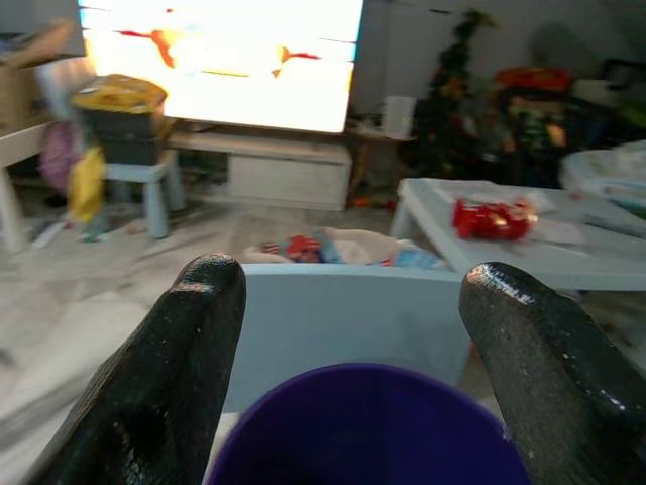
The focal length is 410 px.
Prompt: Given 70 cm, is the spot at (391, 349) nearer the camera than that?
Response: yes

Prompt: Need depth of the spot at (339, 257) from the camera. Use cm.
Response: I'd estimate 135 cm.

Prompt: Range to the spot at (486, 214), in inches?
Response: The depth is 38 in.

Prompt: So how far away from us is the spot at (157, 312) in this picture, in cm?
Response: Close to 7 cm.

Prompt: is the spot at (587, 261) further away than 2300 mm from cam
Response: no

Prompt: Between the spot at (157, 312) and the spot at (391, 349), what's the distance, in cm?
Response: ~48 cm

